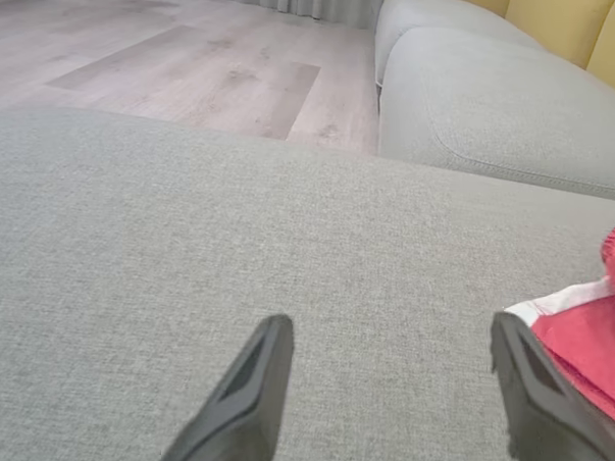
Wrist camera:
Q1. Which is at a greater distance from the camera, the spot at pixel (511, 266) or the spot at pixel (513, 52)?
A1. spot at pixel (513, 52)

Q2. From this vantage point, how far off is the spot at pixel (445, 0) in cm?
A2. 229.5

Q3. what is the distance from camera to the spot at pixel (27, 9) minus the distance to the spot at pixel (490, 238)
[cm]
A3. 216.4

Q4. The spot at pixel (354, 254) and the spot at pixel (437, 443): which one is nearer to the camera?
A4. spot at pixel (437, 443)

